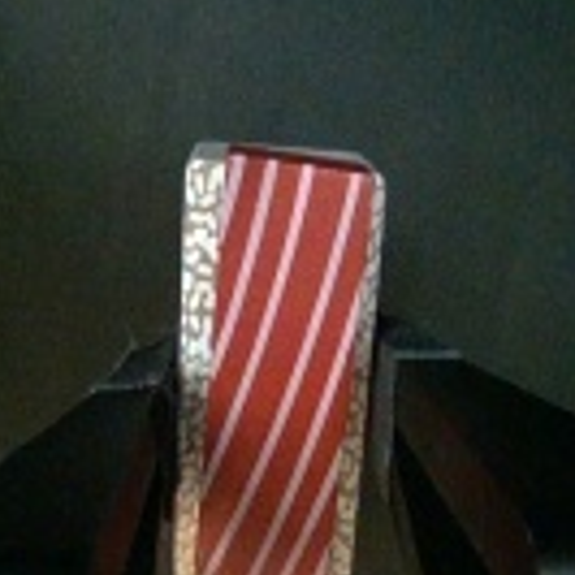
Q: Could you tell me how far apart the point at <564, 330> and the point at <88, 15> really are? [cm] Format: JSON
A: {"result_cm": 14.8}
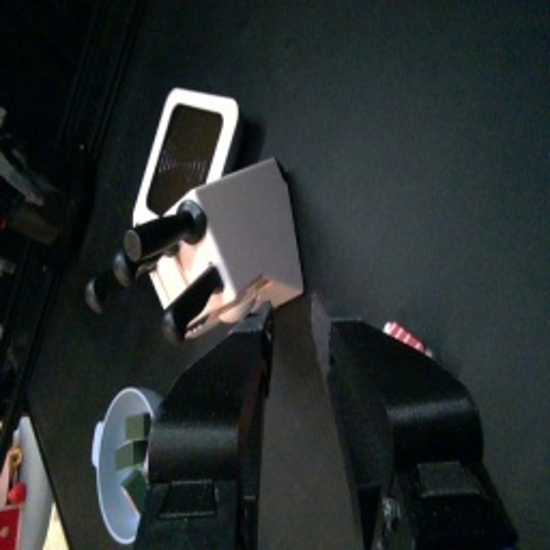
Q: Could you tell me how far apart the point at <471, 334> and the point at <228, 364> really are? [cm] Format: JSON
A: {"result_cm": 20.5}
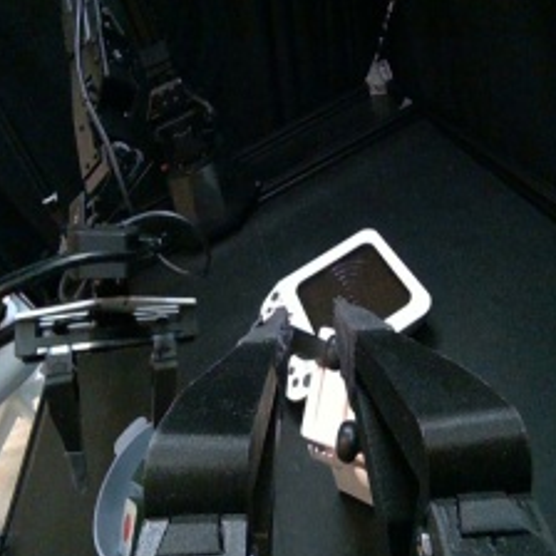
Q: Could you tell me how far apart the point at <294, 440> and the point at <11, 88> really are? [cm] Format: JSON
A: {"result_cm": 73.2}
